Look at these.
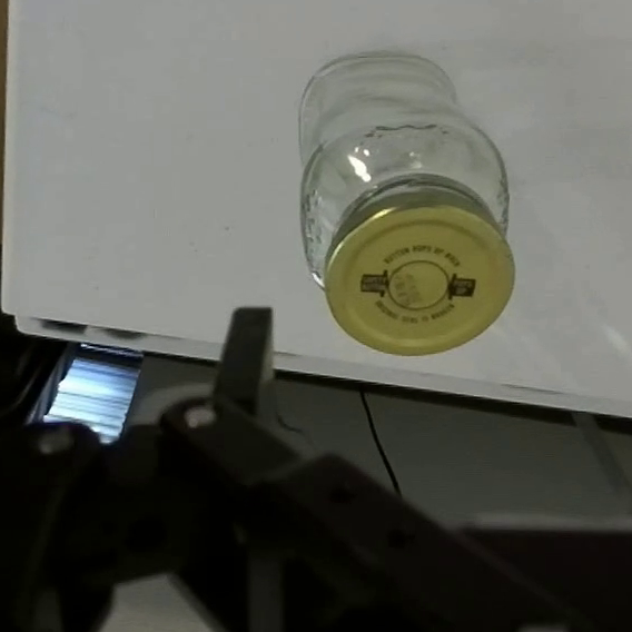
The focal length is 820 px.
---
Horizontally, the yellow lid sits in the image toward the right.
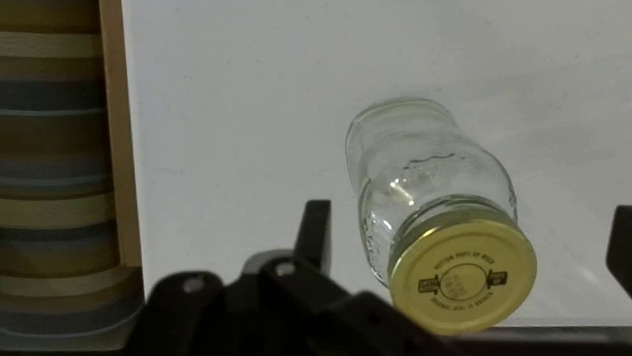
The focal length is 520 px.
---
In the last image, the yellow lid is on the right.
